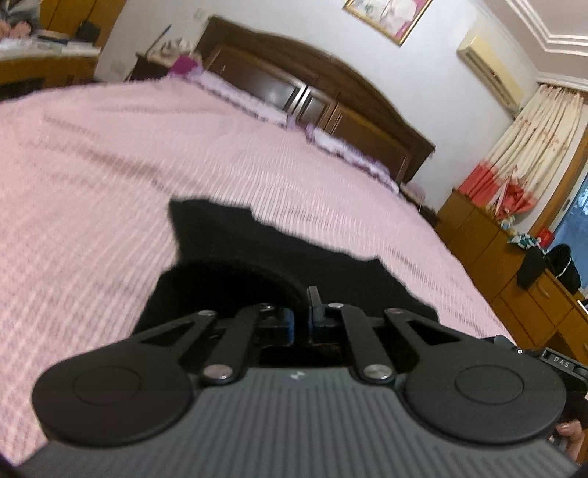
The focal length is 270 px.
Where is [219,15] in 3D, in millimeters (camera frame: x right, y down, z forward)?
(-647, -1753, 1671)

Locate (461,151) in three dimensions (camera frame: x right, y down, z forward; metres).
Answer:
(1.593, -0.762, 2.252)

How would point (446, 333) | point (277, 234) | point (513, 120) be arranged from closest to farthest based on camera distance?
1. point (446, 333)
2. point (277, 234)
3. point (513, 120)

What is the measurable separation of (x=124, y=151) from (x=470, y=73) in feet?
9.103

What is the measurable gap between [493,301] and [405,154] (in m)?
1.422

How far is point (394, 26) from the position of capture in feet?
5.720

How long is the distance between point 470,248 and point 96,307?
2419 mm

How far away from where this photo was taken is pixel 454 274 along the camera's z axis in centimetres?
90.9

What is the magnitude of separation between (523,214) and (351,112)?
179.7 centimetres

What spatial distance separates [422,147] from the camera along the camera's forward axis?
2.212 metres

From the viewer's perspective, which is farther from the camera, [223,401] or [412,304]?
[412,304]

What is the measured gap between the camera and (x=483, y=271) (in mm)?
1748

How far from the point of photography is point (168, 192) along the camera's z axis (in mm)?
369

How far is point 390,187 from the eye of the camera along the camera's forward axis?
1.744 m

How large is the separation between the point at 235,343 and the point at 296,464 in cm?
4.4

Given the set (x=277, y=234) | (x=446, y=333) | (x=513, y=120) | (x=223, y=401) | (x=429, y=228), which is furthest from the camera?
(x=513, y=120)

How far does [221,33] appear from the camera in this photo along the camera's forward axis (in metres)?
1.710

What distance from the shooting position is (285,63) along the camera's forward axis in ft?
6.106

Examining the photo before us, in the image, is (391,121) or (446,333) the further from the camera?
(391,121)

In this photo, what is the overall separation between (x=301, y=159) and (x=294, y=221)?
0.574 m

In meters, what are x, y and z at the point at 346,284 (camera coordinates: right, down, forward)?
(0.074, 0.085, 0.414)

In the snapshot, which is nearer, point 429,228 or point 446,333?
point 446,333

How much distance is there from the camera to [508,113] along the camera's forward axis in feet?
6.656
